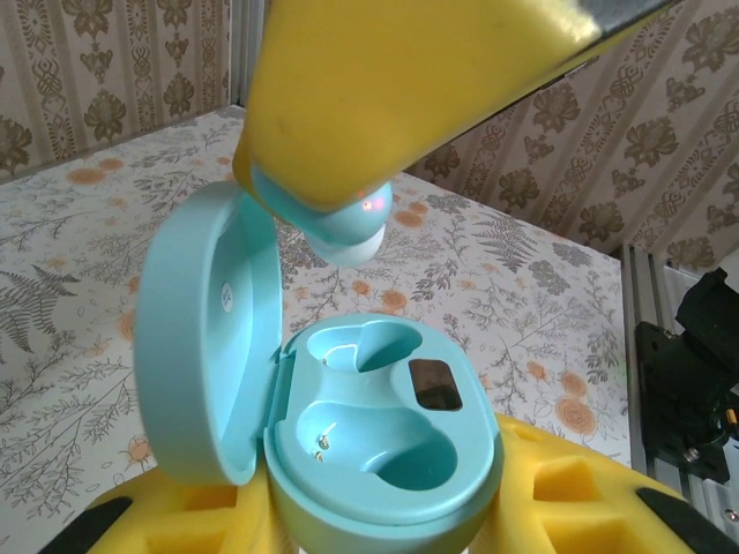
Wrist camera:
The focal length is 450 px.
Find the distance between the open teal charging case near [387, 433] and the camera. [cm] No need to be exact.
8cm, roughly.
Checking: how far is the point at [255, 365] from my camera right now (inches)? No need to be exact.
Close to 3in.
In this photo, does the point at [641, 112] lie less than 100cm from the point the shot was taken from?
yes
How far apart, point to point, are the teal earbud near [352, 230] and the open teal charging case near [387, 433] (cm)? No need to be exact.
Around 4cm, point to point.
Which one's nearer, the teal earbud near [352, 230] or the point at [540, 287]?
That would be the teal earbud near [352, 230].
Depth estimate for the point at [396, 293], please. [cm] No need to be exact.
Close to 50cm.
